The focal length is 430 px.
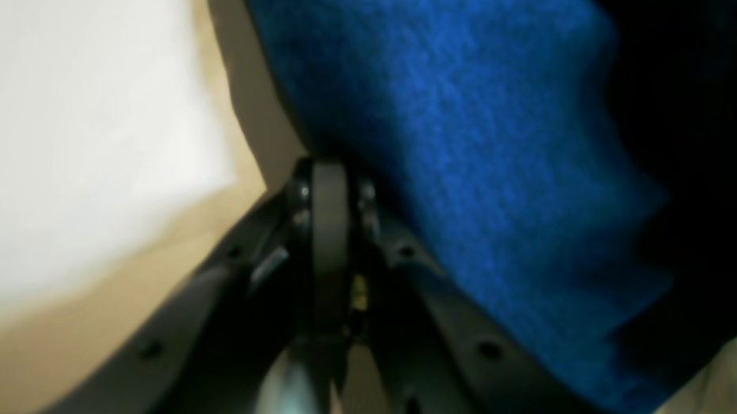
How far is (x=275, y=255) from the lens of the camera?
86 mm

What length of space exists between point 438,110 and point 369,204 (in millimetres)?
33

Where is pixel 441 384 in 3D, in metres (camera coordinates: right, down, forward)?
(0.011, 0.027, 0.066)

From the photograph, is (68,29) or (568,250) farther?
(568,250)

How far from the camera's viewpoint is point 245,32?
0.386ft

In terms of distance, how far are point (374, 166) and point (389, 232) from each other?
2.2cm

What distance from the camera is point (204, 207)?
0.11 meters

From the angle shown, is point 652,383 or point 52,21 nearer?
point 52,21

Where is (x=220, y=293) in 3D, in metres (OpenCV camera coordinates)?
(-0.026, 0.015, 0.072)

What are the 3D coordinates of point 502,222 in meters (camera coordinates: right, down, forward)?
(0.037, 0.004, 0.127)

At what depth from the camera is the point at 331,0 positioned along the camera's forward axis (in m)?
0.10

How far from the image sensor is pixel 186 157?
110 mm

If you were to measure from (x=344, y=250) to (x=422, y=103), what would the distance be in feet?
0.14

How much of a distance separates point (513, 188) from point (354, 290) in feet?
0.19

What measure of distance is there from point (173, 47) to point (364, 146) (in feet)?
0.19

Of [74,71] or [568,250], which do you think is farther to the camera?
[568,250]

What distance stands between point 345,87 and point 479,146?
1.64 inches

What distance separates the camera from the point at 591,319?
5.79 inches

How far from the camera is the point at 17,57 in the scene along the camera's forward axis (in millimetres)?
95

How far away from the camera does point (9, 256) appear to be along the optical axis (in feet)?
0.30

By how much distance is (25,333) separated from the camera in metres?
0.09
